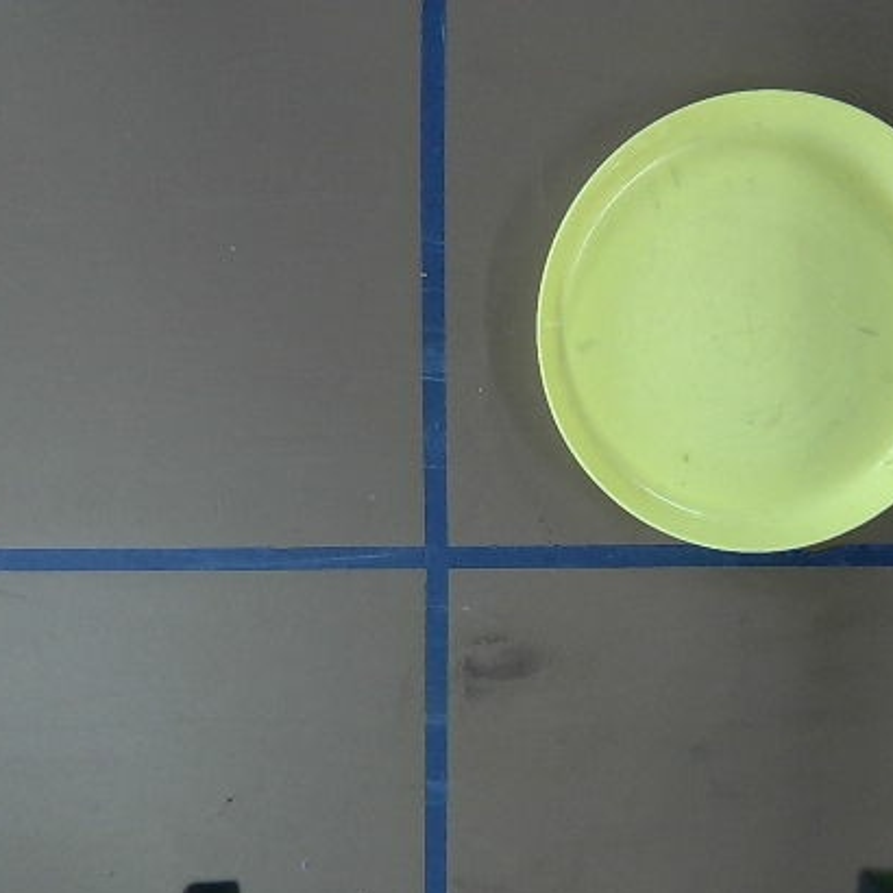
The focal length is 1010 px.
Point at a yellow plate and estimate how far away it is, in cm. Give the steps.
Location: (765, 316)
Opposite edges: (762, 90), (762, 552)
Apparent span = 552 − 90 = 462 px
Real span ≈ 18.7 cm
Depth = focal length × real span ÷ apparent span = 1010 × 18.7 ÷ 462 = 40.9 cm
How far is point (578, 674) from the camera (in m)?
0.448
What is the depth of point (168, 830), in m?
0.454
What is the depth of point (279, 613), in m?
0.441
